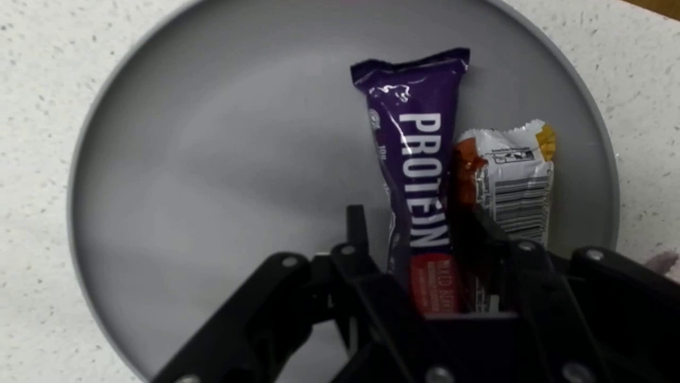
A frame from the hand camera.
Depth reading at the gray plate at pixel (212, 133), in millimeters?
189 millimetres

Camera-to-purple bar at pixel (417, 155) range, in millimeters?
163 millimetres

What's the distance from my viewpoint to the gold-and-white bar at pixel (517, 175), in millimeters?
179 millimetres

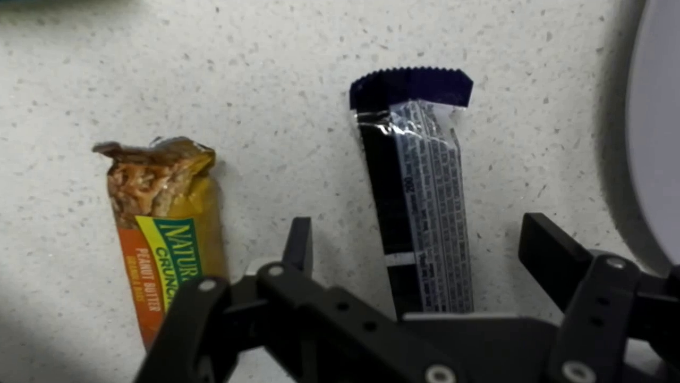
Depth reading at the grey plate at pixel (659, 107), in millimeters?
151 millimetres

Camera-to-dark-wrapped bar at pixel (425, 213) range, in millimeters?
163 millimetres

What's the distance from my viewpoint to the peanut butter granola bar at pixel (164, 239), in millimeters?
168 millimetres

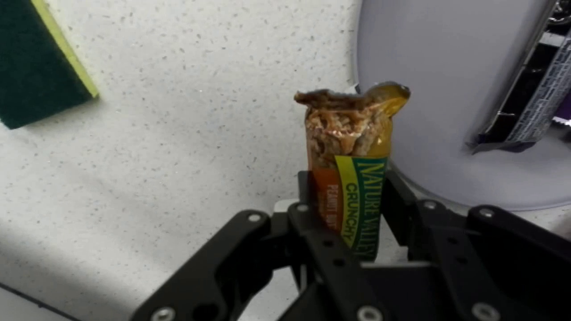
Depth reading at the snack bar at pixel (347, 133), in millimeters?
142 millimetres

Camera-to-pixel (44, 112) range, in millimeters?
231 millimetres

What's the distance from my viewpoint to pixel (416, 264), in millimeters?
100 millimetres

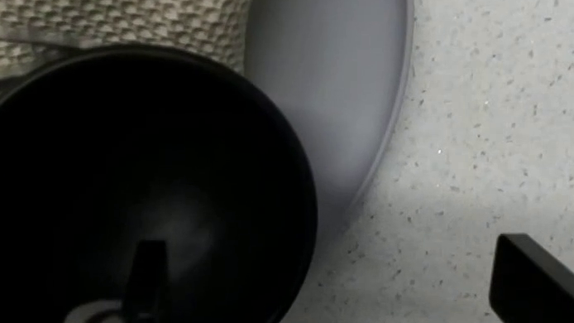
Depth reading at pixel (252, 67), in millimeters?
255 millimetres

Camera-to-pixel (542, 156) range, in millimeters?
302 millimetres

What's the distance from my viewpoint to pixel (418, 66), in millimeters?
276 millimetres

